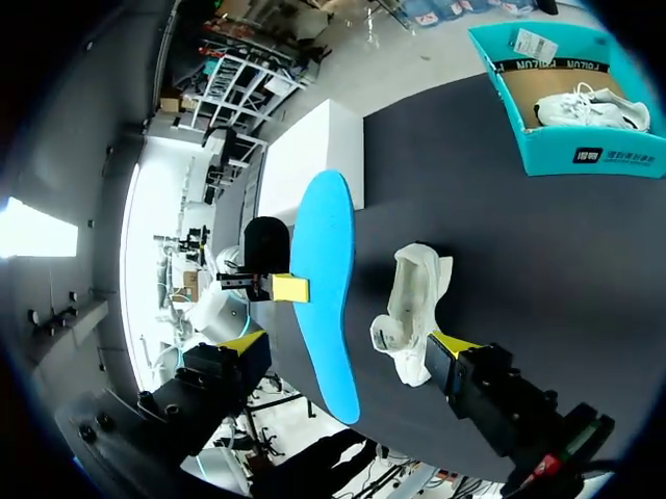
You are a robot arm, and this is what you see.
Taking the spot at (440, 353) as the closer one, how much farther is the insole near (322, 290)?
Roughly 0.092 metres.

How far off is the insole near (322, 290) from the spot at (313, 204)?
It comes to 0.080 metres.

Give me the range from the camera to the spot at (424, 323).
Around 0.338 metres.

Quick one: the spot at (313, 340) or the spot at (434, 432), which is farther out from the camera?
the spot at (434, 432)

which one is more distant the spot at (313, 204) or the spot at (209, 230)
Farther: the spot at (209, 230)

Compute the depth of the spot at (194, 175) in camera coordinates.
It's roughly 3.349 metres from the lens.

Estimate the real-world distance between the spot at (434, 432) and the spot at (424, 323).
Estimated: 0.315 metres.

